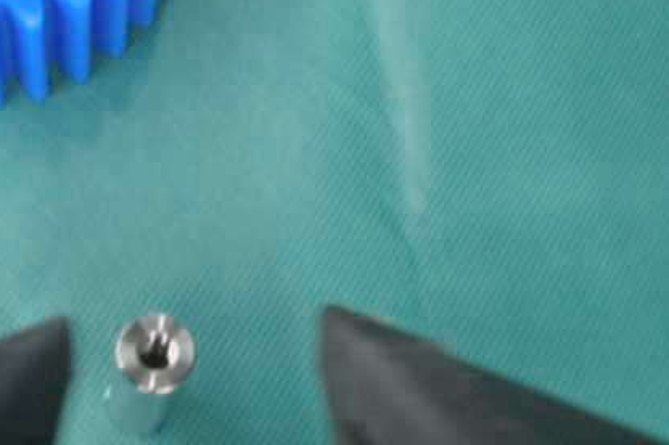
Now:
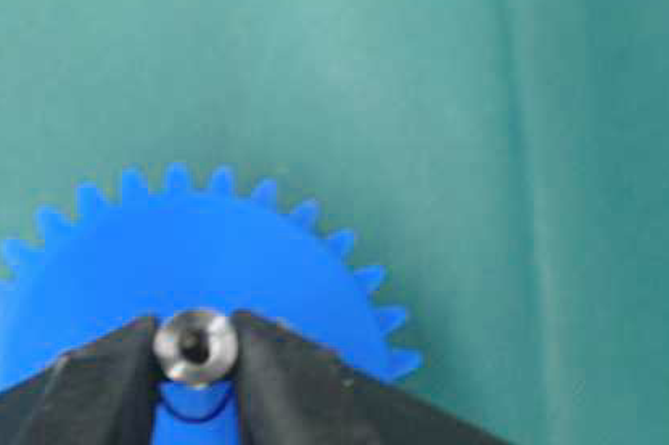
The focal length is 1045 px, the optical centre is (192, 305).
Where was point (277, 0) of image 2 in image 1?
out of view
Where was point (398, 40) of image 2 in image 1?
out of view
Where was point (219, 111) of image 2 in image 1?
out of view
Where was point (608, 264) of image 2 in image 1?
out of view
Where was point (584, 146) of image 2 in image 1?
out of view
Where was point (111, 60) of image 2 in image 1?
out of view
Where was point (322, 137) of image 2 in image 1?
out of view
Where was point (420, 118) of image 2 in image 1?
out of view
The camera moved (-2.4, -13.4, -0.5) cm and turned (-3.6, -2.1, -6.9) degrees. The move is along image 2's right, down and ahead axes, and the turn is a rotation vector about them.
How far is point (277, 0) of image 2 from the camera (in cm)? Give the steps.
Same point in image 1: out of view, so can't triangulate
Estimated depth: about 26.0 cm
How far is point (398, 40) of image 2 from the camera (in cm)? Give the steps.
Same point in image 1: out of view, so can't triangulate
Estimated depth: about 26.0 cm
